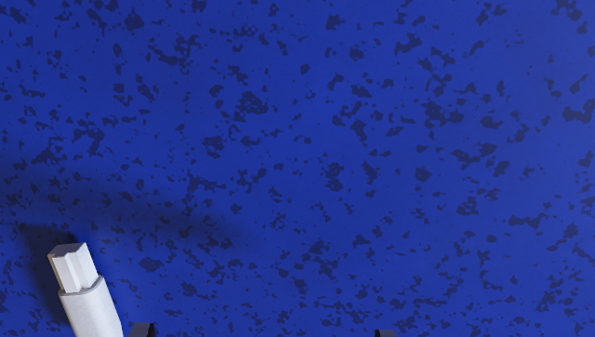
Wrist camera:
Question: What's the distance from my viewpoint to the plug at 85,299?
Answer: 18.3 centimeters

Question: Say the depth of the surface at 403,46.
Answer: 14.7 centimeters

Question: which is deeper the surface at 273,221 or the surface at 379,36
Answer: the surface at 273,221

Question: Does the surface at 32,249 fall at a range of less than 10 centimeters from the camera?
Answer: nope

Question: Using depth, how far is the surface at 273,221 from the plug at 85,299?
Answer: 7.3 centimeters

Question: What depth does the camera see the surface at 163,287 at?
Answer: 19.2 centimeters

